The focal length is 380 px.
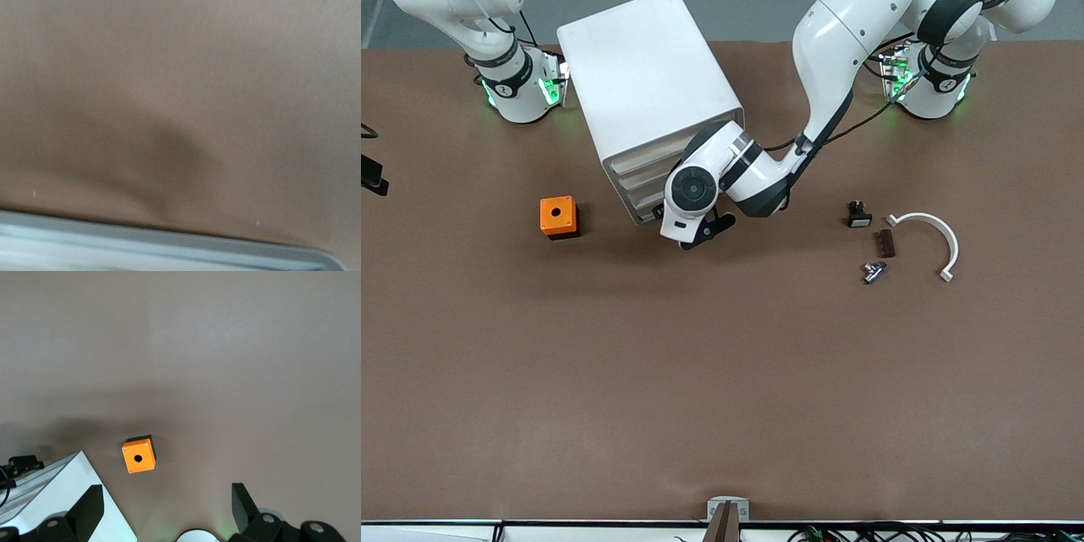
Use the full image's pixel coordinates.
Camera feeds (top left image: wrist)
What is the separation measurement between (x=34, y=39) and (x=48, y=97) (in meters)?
0.027

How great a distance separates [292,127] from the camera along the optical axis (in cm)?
18.3

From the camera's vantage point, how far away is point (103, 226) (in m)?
0.204

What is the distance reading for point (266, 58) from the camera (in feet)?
0.549

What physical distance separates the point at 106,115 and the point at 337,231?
14.1 centimetres

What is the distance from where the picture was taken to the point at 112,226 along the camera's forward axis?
8.09 inches

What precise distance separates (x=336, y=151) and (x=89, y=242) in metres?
0.132

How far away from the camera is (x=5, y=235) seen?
19.0cm

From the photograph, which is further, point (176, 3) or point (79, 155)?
point (79, 155)

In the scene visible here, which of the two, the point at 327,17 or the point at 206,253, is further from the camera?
the point at 206,253

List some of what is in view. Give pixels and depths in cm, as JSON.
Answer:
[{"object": "grey-rimmed drawer", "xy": [114, 234], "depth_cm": 20.0}]

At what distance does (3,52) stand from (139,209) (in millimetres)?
105

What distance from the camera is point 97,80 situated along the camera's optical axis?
17.1cm

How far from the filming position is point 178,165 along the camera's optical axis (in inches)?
7.62

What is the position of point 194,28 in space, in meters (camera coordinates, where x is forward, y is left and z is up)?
(0.161, -0.005, 0.043)

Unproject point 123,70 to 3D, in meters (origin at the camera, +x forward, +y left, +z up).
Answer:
(0.169, 0.026, 0.028)

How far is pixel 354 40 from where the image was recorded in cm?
16.4
